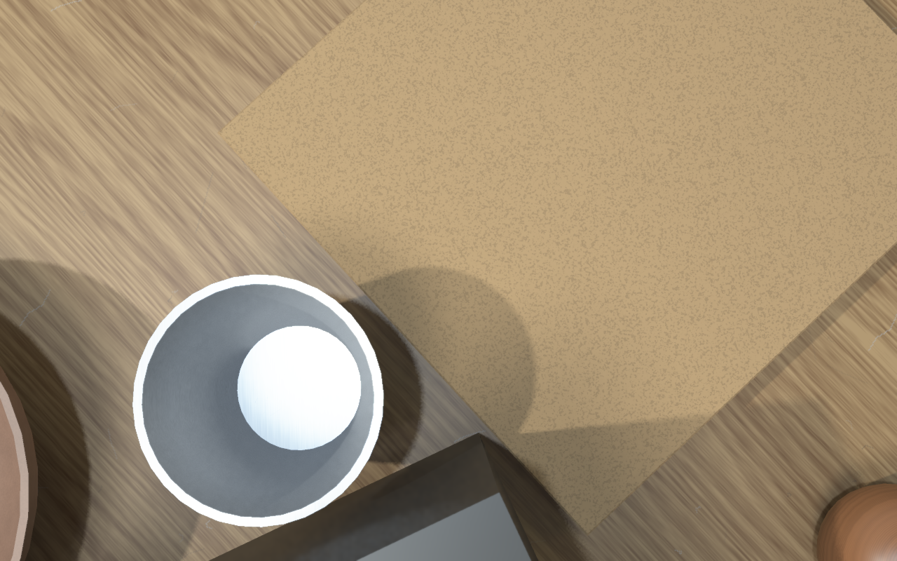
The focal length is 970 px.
* **the cup at (258, 400) distance from lens:** 0.416 m
* **the spot at (500, 97) depth (from camera):** 0.405 m
* **the spot at (478, 366) depth:** 0.398 m
* **the spot at (612, 109) depth estimate:** 0.405 m
* **camera depth of the spot at (281, 176):** 0.403 m
* **range to the spot at (878, 547):** 0.366 m
* **line length the cup at (258, 400) to the spot at (878, 547):** 0.254 m
* **sensor-to-spot at (552, 315) distance:** 0.399 m
